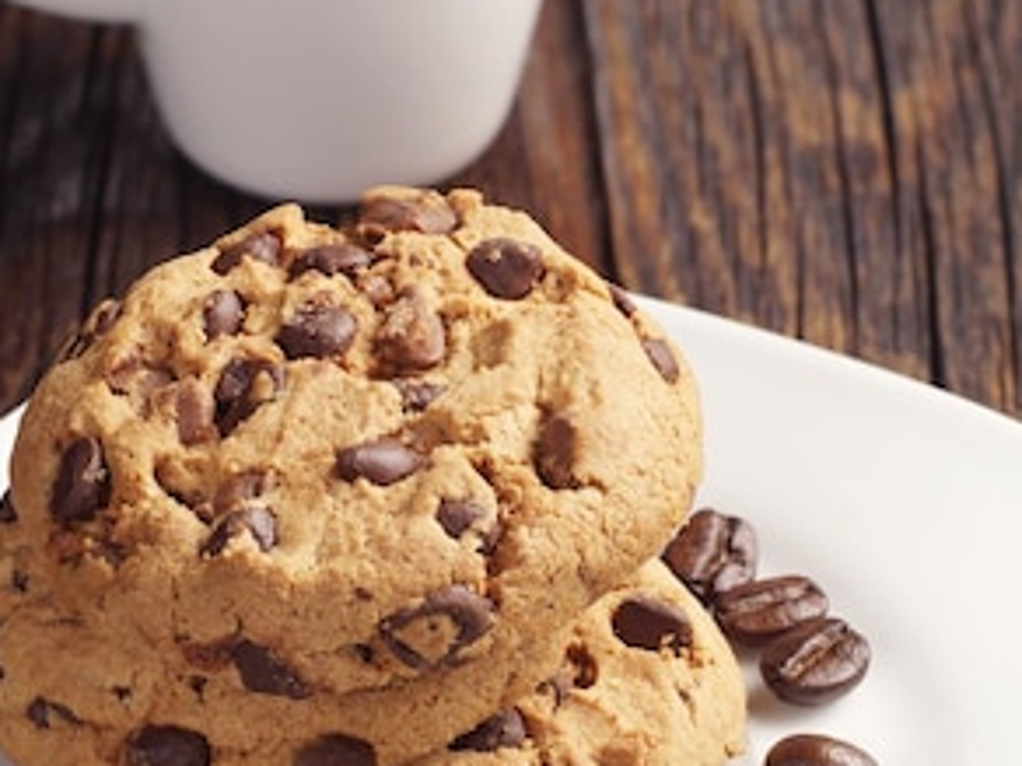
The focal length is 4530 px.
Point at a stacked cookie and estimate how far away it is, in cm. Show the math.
Pixel: (358, 554)
Edges: (1, 505), (701, 610)
Apparent size = sqrt((701 - 1)**2 + (610 - 505)**2) = 708 px
Physical size ~ 5.7 cm
Depth = focal length * physical size / apparent size = 4530 * 5.7 / 708 = 36.5 cm
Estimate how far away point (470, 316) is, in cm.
37.6
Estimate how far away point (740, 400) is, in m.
0.41
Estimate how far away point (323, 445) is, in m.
0.36
